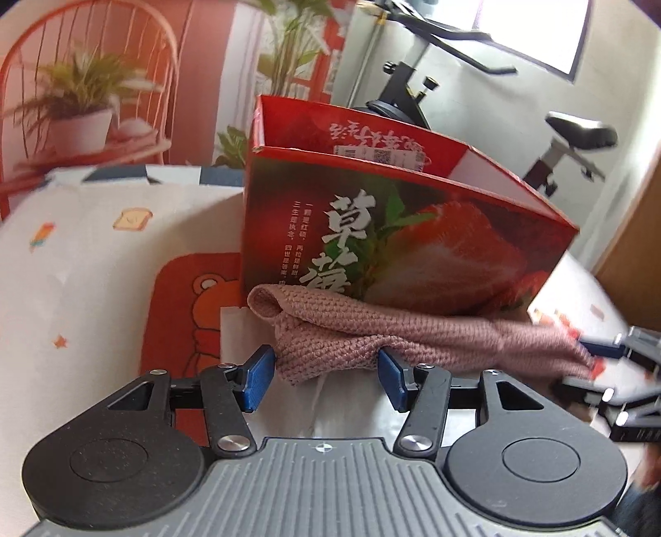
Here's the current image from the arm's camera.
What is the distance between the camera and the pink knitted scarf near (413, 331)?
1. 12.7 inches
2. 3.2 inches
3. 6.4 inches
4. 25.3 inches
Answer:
3.
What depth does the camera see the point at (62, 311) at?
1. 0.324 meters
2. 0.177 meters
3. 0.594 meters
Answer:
2.
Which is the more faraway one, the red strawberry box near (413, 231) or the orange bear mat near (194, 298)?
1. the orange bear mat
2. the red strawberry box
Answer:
1.
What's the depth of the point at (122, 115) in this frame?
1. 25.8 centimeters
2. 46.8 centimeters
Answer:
2.
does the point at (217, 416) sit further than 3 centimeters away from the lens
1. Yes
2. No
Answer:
1.
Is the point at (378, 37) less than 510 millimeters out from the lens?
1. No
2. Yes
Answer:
1.
